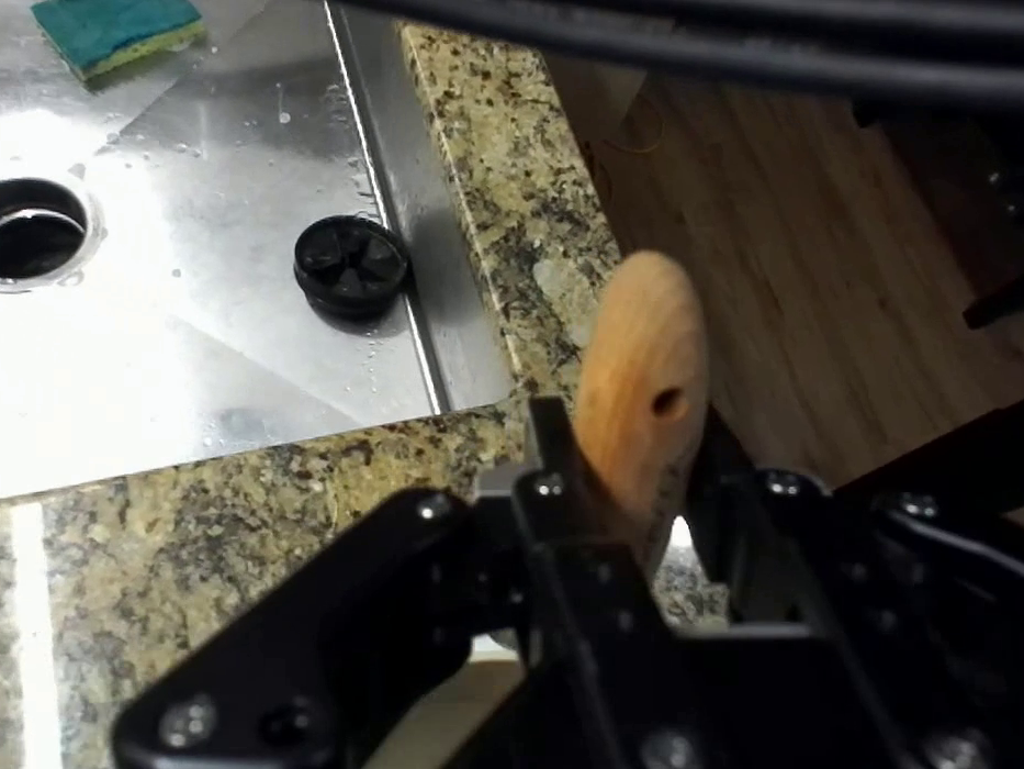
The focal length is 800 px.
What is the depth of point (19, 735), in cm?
32.7
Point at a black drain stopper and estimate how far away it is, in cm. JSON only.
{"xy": [351, 259], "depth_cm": 60.8}
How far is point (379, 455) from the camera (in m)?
0.408
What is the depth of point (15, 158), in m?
0.614
